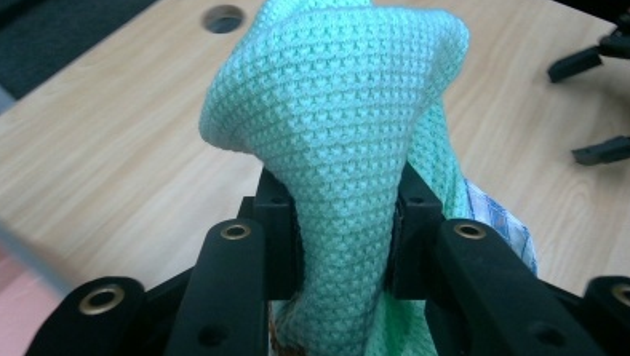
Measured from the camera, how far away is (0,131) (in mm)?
330

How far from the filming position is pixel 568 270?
0.888 feet

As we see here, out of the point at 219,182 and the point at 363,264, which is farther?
the point at 219,182

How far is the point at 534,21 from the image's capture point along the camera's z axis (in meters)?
0.398

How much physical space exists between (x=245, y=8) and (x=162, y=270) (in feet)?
1.009

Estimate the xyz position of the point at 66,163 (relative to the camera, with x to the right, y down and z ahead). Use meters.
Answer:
(-0.229, -0.013, 0.314)

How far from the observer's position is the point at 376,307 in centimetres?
8.6

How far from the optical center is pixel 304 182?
8.0 centimetres

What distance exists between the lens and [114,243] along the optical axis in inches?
11.00

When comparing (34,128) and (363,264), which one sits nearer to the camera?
(363,264)

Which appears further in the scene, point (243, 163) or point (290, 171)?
point (243, 163)

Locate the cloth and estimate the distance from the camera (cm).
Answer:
[333,126], 7.5 cm

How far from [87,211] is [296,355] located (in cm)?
28.1

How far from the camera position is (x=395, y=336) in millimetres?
97

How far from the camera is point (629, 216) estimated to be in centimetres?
29.2

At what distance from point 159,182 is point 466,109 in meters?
0.297

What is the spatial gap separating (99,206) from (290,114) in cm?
28.7

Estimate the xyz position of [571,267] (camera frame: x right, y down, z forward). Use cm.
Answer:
(20.1, 7.0, 27.2)
